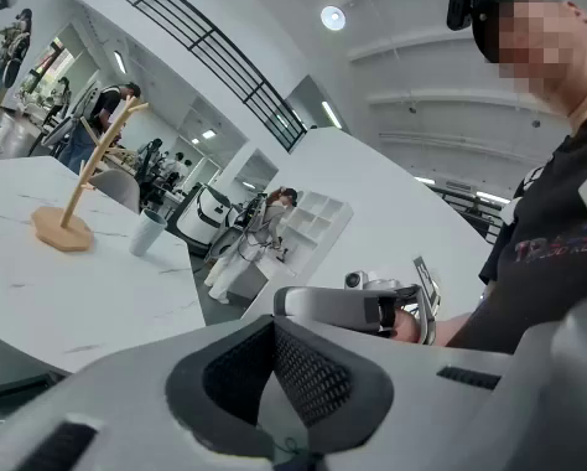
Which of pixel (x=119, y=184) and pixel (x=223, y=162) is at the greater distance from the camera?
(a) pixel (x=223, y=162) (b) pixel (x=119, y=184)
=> a
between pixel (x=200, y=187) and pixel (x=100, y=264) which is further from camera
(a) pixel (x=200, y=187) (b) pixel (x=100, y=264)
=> a
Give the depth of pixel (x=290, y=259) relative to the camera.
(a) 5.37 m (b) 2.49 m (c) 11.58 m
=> b
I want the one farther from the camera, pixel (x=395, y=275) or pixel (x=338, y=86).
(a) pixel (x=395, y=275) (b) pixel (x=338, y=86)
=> b
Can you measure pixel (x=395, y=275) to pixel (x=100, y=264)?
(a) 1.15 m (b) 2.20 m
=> b
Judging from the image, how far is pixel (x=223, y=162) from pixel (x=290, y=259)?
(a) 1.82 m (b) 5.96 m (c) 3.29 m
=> c
